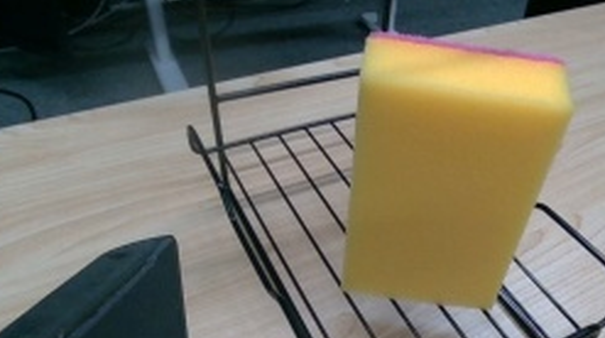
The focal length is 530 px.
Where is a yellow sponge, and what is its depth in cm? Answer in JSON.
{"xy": [464, 106], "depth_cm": 16.7}
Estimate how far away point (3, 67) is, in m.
1.526
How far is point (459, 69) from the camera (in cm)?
17.0
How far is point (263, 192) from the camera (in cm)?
33.2
